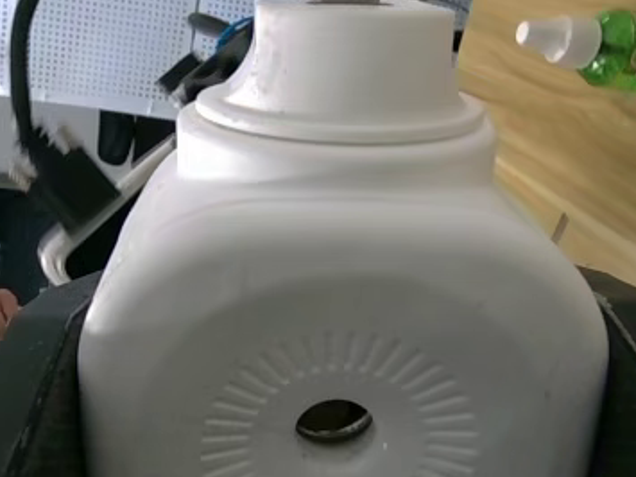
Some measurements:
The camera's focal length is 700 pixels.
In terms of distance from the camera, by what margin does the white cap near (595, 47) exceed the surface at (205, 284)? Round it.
Roughly 34 centimeters farther from the camera.
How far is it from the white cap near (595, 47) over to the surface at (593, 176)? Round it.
About 8 centimeters.
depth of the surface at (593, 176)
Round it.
Its depth is about 45 centimeters.
